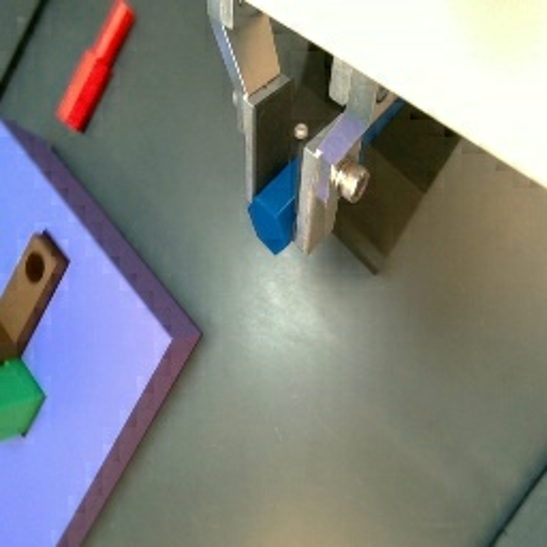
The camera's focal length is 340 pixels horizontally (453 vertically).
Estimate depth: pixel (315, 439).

roughly 0.264 m

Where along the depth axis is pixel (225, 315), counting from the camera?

roughly 0.287 m

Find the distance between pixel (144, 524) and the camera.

roughly 0.297 m

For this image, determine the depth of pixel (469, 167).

roughly 0.246 m

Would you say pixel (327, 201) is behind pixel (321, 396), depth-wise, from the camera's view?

no

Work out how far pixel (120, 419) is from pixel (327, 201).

roughly 0.206 m

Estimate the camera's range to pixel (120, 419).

roughly 0.246 m

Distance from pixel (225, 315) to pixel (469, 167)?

roughly 0.208 m

